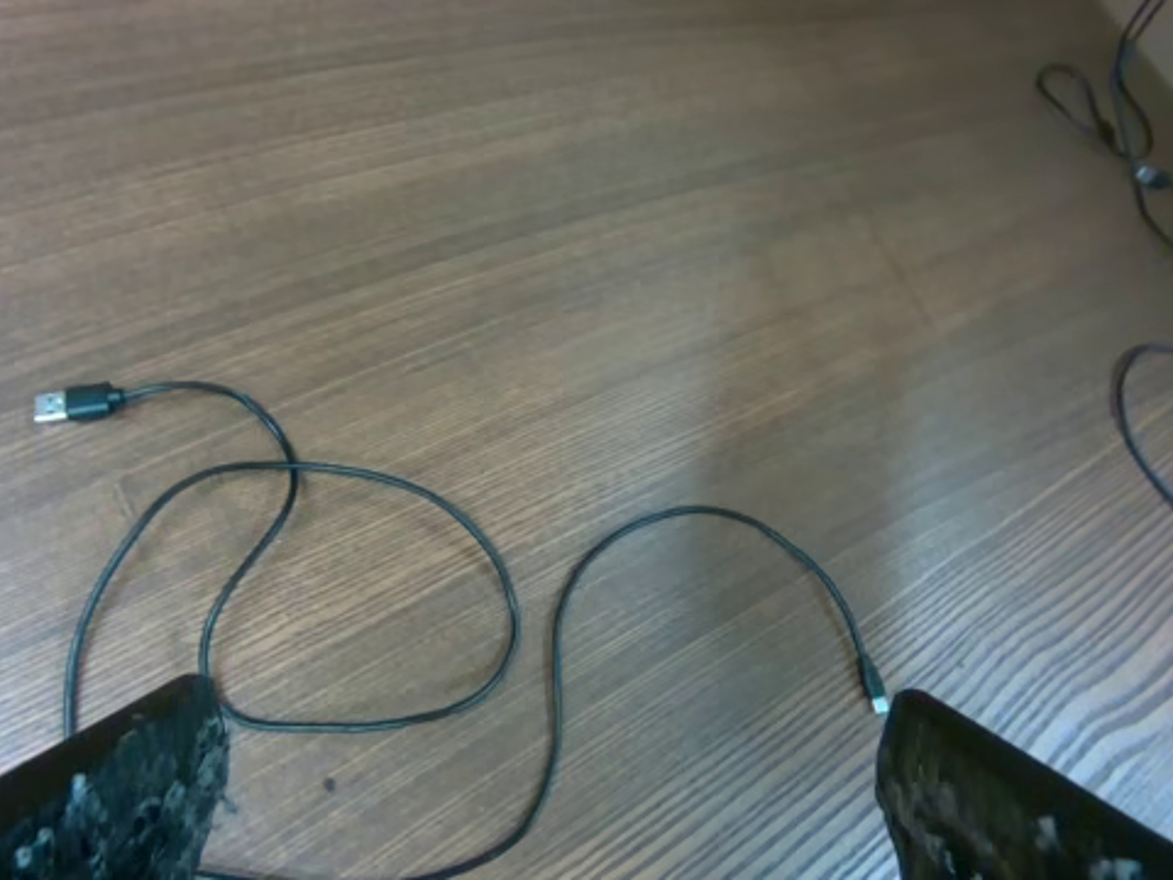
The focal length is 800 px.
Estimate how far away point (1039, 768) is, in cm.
7.2
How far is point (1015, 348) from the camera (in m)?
0.547
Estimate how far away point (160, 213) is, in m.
0.382
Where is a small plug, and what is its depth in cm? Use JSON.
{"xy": [81, 404], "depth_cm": 33.0}
